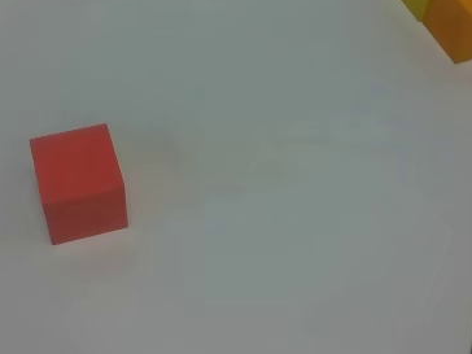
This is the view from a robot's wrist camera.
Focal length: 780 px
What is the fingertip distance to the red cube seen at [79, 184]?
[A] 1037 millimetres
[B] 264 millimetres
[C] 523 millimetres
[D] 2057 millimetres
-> B
